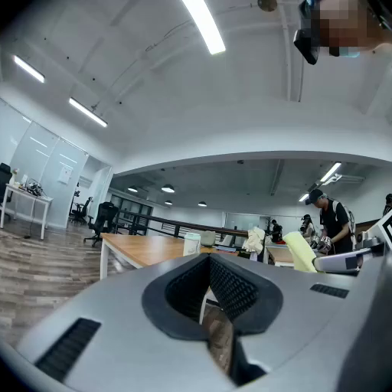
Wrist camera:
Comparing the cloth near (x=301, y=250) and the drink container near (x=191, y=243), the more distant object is the drink container.
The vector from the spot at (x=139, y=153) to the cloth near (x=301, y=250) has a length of 379 centimeters.
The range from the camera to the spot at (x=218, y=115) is 206 centimeters.
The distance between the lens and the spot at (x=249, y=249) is 116 centimeters.
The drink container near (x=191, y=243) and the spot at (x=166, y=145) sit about 256 centimeters from each other.
